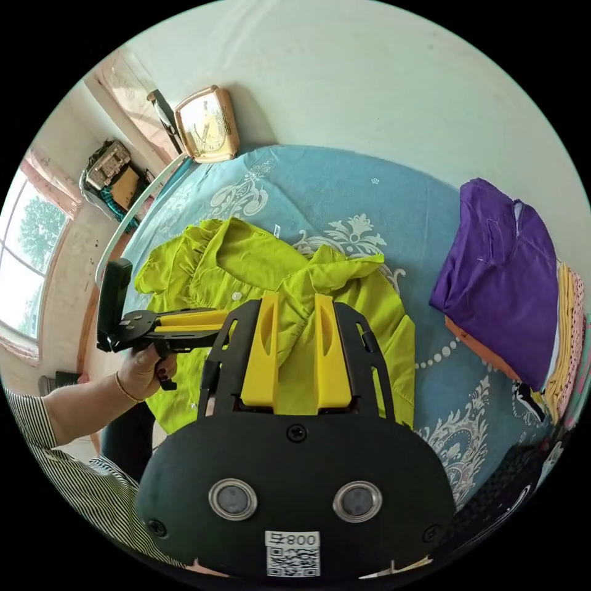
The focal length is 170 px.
The point at (278, 212) and the point at (353, 299): distance? Report lengths in centimeters. A rough figure will do.
Answer: 35
Where along the depth axis is the point at (401, 265), counting from the camera? Report lengths in centimeters. A rough figure will do.
Answer: 36
From where the camera stands, is the point at (409, 234) or the point at (224, 258) closer?
Answer: point at (409, 234)
